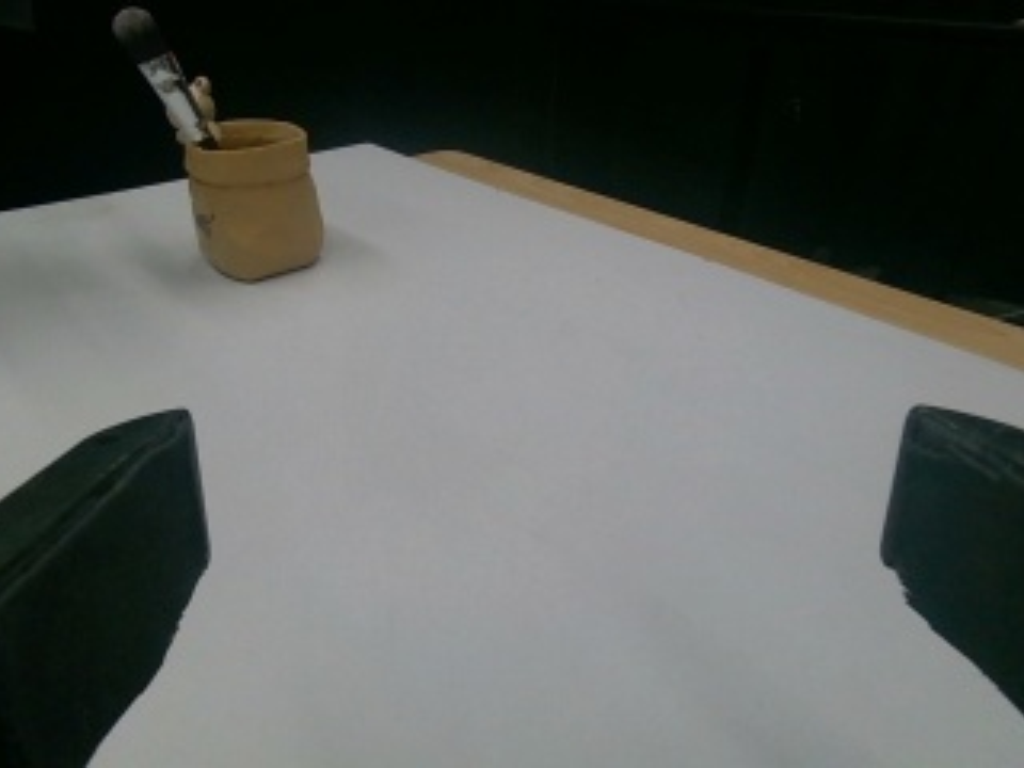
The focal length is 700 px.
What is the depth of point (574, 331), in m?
0.37
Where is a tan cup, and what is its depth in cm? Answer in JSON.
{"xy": [251, 187], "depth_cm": 38.9}
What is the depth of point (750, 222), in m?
1.59
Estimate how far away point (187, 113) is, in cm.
39.6
